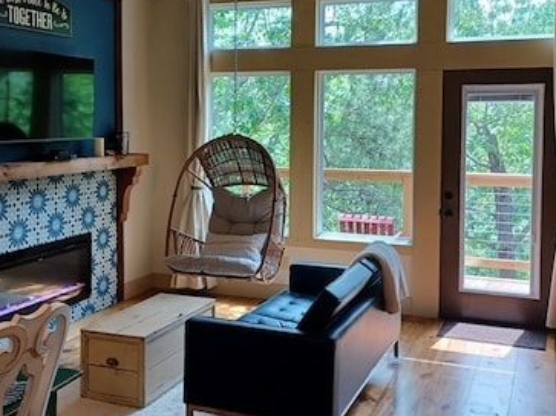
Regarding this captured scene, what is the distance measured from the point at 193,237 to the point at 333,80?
1.80 metres

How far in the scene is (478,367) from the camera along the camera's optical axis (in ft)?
14.6

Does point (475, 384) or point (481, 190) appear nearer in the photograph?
point (475, 384)

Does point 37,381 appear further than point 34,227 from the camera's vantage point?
No

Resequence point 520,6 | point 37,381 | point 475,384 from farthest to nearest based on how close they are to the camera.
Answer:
point 520,6 > point 475,384 > point 37,381

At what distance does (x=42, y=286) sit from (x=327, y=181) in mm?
2478

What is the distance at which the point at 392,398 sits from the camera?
3963 mm

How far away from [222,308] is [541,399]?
8.82ft

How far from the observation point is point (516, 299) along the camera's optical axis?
5.25 metres

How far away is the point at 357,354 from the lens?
3.51 meters

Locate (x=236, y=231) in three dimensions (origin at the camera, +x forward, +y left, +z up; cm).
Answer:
(512, 32, -18)

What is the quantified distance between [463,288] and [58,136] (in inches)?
133

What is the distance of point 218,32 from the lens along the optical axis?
19.5 feet

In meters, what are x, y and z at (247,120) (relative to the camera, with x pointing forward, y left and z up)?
(5.96, 0.28, 0.81)

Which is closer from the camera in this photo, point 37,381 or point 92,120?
point 37,381

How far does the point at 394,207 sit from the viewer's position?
18.3 feet

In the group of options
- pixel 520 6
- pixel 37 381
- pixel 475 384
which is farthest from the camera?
pixel 520 6

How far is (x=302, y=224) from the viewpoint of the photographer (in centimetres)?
580

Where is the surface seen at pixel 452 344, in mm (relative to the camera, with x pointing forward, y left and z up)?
(4865, -1262, -981)

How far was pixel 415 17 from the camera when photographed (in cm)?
527

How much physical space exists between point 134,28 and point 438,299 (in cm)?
358

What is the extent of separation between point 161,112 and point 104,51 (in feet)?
2.91

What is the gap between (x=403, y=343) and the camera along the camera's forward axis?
193 inches
